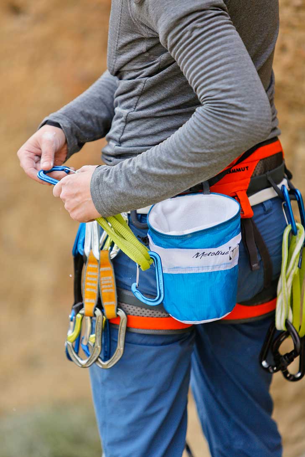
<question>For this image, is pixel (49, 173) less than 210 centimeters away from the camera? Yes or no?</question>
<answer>Yes</answer>
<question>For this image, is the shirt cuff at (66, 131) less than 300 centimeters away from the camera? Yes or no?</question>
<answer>Yes</answer>
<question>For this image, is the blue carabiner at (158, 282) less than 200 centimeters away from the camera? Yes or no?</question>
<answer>Yes</answer>
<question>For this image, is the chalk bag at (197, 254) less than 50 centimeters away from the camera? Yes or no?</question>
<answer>No</answer>
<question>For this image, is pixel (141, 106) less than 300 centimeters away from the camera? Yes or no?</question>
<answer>Yes</answer>
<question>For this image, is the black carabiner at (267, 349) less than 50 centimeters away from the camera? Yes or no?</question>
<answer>No</answer>
